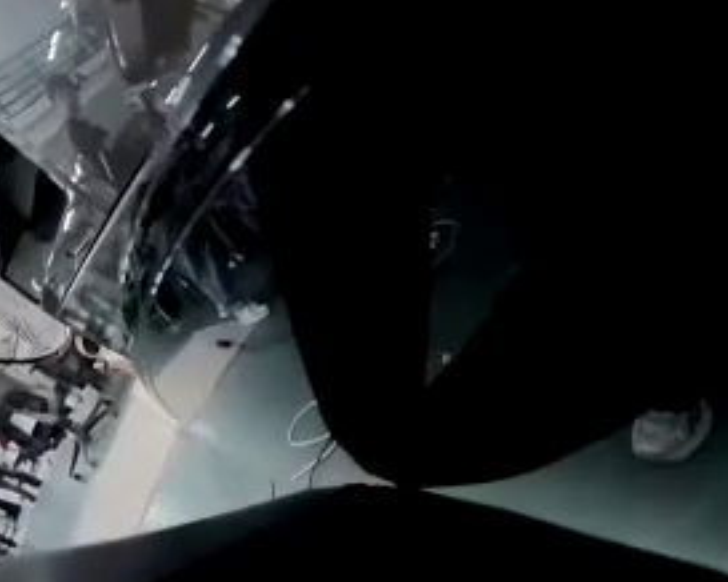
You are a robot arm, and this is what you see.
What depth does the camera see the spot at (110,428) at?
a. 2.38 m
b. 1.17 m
a. 2.38 m
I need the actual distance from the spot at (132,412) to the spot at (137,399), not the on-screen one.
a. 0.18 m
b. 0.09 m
b. 0.09 m
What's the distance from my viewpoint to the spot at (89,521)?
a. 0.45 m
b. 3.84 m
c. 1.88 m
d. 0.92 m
c. 1.88 m
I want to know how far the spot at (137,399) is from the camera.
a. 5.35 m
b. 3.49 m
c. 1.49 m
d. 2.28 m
d. 2.28 m
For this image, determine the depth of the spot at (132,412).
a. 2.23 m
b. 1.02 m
a. 2.23 m
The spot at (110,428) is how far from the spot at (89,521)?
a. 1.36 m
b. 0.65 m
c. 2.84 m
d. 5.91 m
b. 0.65 m
